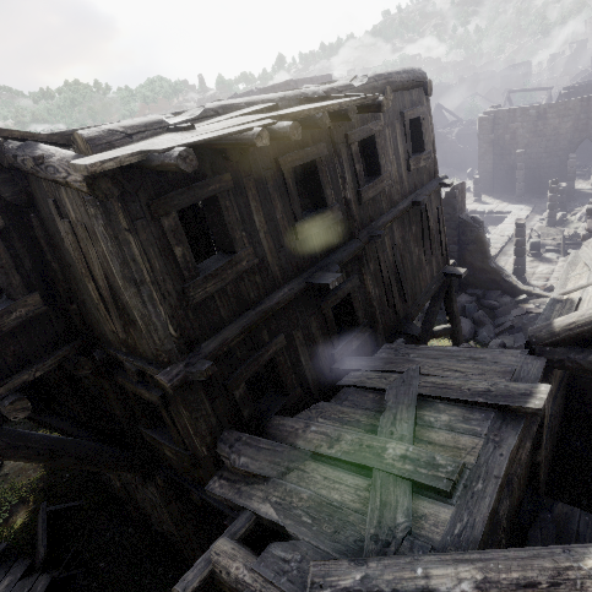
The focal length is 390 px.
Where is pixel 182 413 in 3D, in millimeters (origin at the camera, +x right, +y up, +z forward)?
(-1629, -1703, 5910)

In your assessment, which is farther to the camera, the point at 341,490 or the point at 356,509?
the point at 341,490

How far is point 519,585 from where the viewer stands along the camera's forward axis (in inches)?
114

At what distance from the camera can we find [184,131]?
4.79 m

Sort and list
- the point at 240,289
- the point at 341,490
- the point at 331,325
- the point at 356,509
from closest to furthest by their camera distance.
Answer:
the point at 356,509, the point at 341,490, the point at 240,289, the point at 331,325

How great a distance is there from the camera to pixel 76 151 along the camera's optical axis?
15.4ft

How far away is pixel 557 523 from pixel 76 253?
340 inches

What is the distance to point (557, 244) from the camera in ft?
71.8

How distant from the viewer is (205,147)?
509 cm

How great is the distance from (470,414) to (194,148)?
16.6ft

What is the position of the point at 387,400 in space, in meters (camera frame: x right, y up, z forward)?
(1.38, -1.54, 5.76)

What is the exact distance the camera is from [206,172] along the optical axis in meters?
5.53

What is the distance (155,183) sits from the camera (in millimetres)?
5016

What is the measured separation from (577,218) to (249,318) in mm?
26093

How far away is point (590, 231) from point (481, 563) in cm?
1734

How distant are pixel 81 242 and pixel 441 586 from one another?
5467 mm

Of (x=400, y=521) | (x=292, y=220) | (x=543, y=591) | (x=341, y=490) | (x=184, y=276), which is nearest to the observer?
(x=543, y=591)

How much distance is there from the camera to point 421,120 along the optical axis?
9821 millimetres

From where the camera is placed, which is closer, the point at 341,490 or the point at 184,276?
the point at 341,490

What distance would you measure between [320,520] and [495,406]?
260cm

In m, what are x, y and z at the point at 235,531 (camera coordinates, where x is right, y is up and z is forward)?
(-0.70, -2.81, 4.84)

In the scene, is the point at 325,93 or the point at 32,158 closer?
the point at 32,158

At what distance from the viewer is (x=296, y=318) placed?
7084 mm
